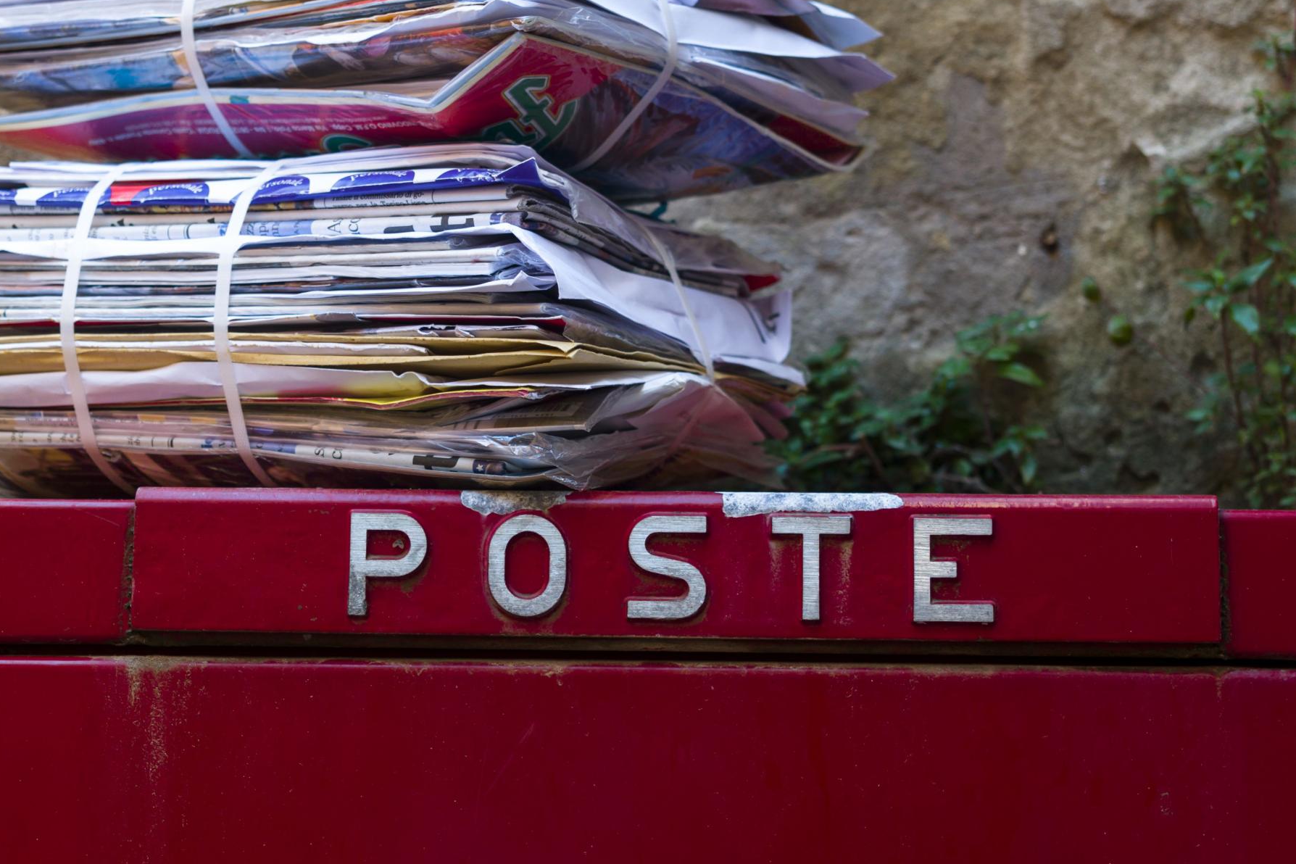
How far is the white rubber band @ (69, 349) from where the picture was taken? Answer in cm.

61.0 cm, roughly.

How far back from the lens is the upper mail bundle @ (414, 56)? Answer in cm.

It's about 63.9 cm away.

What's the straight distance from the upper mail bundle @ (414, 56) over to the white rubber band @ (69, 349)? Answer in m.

Best guess: 0.151 m.

